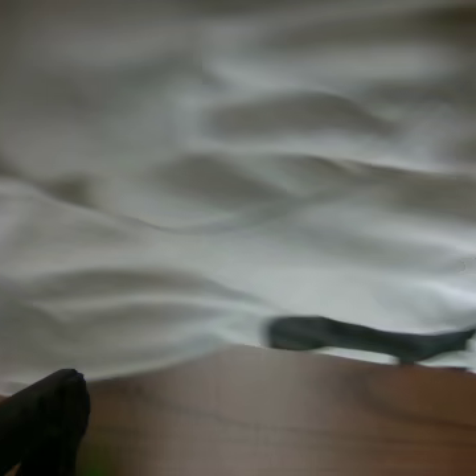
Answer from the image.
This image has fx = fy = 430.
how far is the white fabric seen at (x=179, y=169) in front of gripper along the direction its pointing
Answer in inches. About 2.6 in
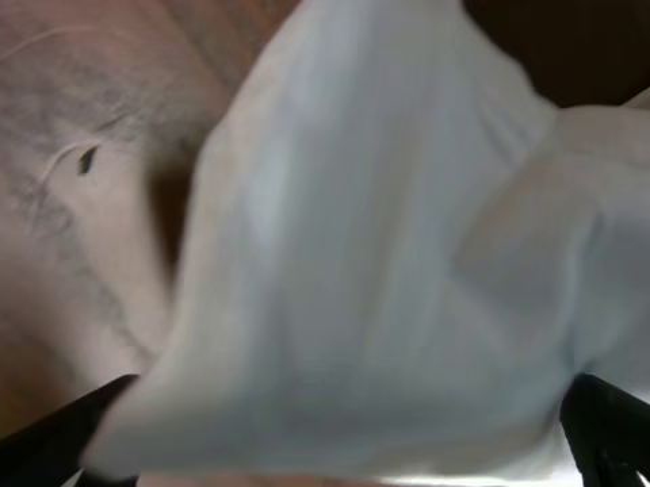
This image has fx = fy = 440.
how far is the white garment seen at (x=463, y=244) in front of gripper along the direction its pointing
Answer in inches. About 1.0 in
